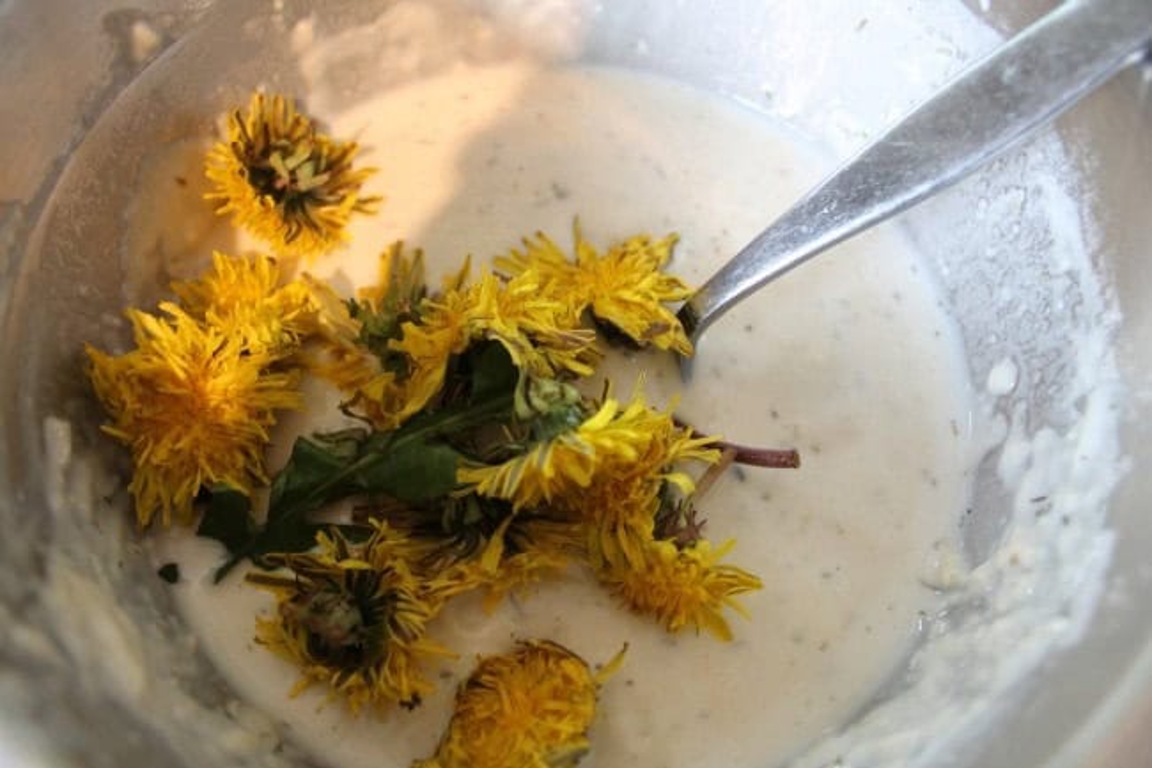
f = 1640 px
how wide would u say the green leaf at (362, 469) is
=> 1.7 cm
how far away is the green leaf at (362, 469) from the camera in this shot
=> 30.8 cm
